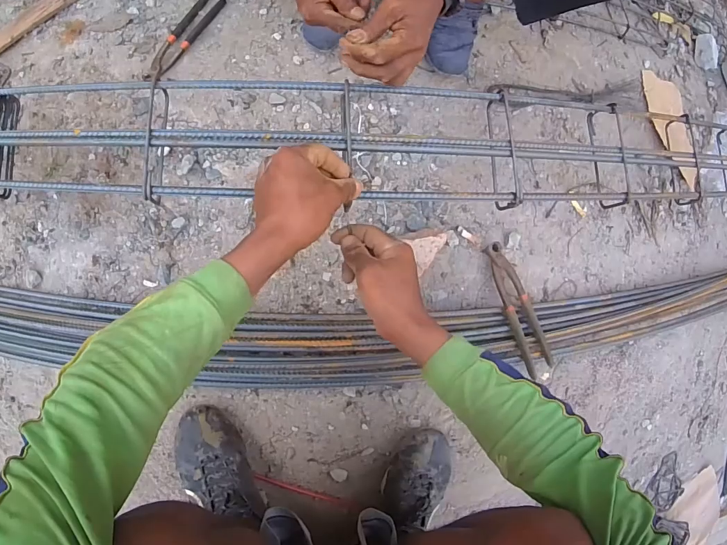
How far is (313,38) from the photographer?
677mm

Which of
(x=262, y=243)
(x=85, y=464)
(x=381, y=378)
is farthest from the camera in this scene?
(x=381, y=378)

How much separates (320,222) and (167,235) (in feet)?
1.109

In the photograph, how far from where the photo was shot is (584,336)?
27.58 inches

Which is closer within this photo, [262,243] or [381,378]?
[262,243]

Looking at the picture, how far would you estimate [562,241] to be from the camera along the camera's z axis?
71.3 centimetres

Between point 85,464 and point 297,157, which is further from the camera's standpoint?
point 297,157

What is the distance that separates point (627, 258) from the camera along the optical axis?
73.9cm

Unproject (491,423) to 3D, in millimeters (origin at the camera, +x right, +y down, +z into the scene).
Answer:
(127, 153, 390)

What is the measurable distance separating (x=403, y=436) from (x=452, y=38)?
2.216ft

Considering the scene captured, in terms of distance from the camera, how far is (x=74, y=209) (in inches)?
21.99

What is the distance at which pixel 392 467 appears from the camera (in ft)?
1.914

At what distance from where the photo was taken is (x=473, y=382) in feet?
1.305

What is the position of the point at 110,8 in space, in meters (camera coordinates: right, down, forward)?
(-0.475, -0.483, 0.587)

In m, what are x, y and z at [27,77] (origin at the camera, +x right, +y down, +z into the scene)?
(-0.622, -0.331, 0.547)

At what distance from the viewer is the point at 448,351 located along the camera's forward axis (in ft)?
1.368

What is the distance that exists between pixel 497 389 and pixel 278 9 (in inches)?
28.08

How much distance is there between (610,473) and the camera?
0.292m

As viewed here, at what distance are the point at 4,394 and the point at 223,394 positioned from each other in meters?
0.376

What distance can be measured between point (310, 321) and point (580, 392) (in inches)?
19.80

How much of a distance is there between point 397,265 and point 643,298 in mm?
601

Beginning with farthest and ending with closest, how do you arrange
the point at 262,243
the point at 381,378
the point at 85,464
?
the point at 381,378 → the point at 262,243 → the point at 85,464

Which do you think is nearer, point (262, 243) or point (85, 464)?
point (85, 464)
